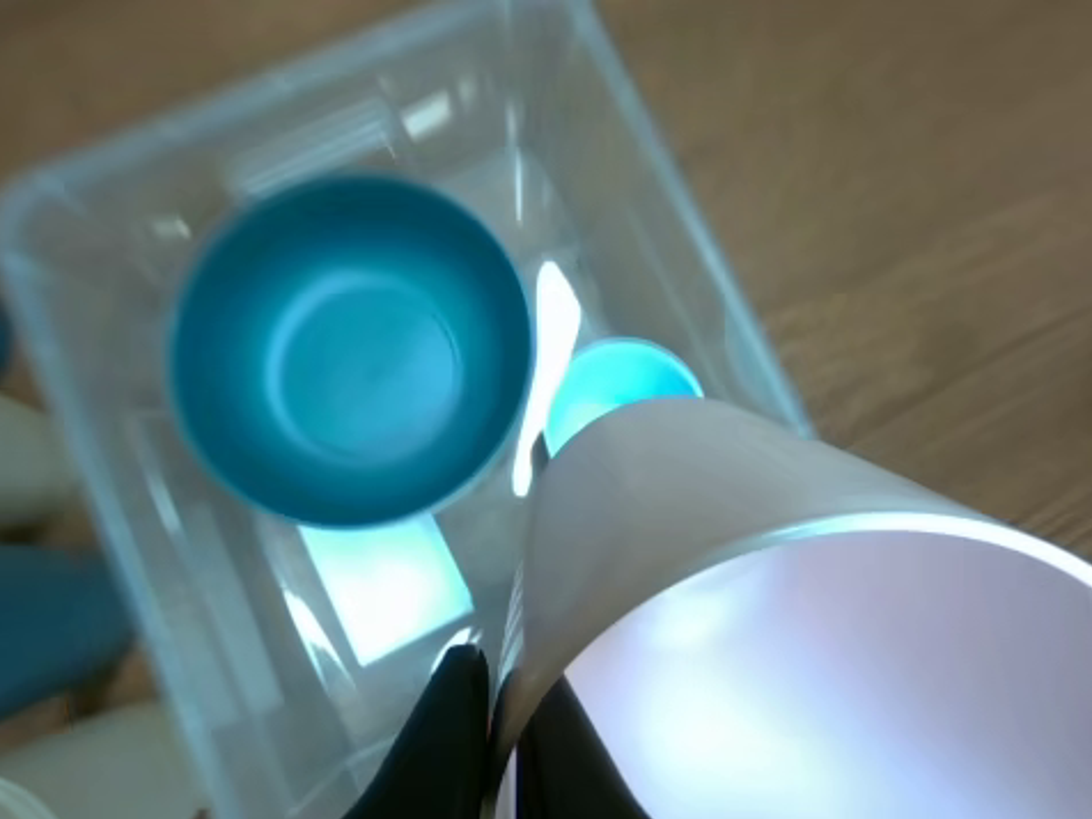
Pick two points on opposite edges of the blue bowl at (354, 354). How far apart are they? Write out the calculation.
Actual size ≈ 16.7 cm
Edge pixels: (170, 352), (531, 352)
Size in pixels = 531 - 170 = 361 px
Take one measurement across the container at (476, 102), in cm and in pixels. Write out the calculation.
Actual size ≈ 27.2 cm
Edge pixels: (103, 529), (725, 270)
Size in pixels = √((725 - 103)² + (529 - 270)²) = 674 px
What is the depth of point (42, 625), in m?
0.31
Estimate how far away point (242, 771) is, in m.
0.30
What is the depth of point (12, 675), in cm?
28.7
